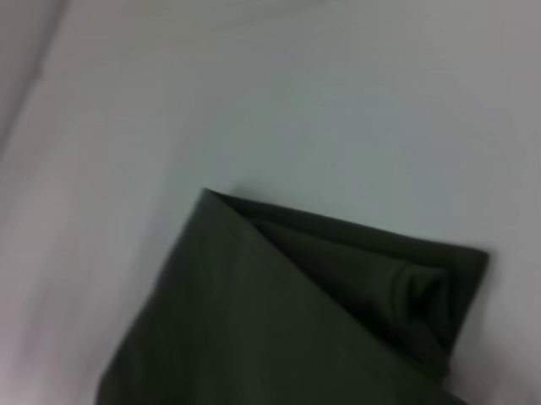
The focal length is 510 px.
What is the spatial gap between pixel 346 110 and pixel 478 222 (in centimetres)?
14.1

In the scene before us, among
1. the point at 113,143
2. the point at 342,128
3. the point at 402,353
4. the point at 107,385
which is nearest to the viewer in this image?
the point at 402,353

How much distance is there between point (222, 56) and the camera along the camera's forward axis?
20.74 inches

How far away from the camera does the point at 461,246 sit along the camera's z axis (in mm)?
294

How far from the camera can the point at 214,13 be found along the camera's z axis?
0.57 m

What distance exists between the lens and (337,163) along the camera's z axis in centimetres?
37.8

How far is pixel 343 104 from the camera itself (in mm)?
397

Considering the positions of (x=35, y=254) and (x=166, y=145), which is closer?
(x=166, y=145)

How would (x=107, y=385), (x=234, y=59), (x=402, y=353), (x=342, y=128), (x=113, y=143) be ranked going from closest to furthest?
(x=402, y=353)
(x=342, y=128)
(x=107, y=385)
(x=234, y=59)
(x=113, y=143)

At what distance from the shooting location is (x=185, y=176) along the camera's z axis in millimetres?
491

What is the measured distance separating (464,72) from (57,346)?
46.3cm

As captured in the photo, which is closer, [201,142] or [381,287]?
[381,287]

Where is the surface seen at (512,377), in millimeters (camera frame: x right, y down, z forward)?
(117, 86, 255)

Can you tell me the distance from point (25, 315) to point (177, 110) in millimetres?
301

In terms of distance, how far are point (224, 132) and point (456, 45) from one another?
217 mm

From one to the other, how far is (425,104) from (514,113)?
6.0 centimetres

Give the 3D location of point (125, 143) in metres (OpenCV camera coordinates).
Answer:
(-0.174, -0.072, 0.597)

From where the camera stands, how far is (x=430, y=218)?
1.033 ft

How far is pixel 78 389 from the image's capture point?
0.49 meters

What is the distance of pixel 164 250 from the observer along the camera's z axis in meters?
0.47

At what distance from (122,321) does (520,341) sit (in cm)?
34.3

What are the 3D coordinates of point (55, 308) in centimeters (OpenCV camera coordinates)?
(-24.1, 11.4, 56.6)

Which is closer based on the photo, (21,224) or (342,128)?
(342,128)
